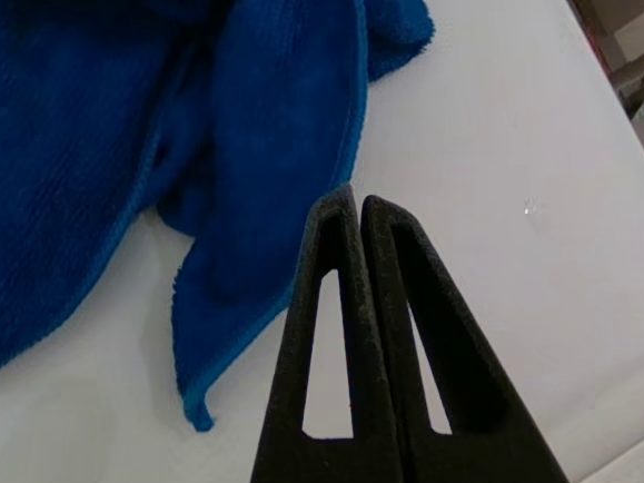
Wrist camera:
camera depth of the spot at <140, 95> ... 208 millimetres.
measured distance the spot at <140, 95> to the spot at <78, 323> ... 74 millimetres.
camera range to the spot at <270, 118> ... 191 millimetres.
Distance (the spot at <202, 391>, the spot at <511, 116>) ... 158 millimetres.
depth excess of the spot at <511, 116> over the spot at <82, 229> ... 76 millimetres.
